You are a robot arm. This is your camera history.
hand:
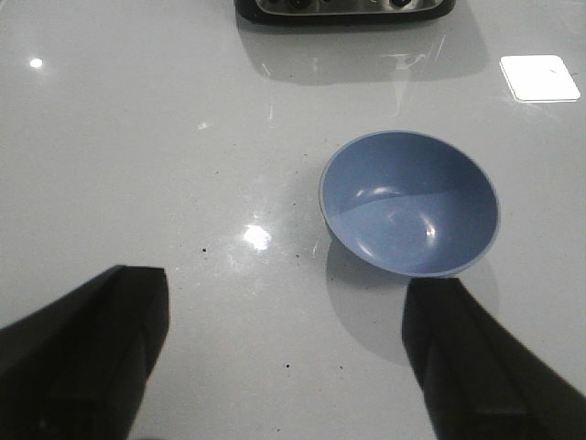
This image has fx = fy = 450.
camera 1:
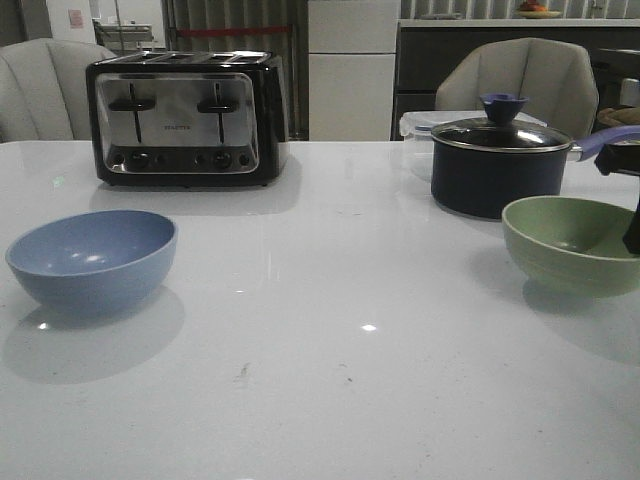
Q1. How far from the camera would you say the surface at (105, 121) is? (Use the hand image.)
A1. 46.1 cm

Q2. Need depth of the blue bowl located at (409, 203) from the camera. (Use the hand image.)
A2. 39.6 cm

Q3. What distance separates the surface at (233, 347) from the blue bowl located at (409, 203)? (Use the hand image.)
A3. 19.1 cm

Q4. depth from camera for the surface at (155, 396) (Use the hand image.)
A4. 31.0 cm

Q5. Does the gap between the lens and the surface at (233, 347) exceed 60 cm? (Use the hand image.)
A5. nope

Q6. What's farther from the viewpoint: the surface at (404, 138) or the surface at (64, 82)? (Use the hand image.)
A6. the surface at (64, 82)

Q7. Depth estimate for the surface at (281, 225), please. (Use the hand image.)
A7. 39.1 cm

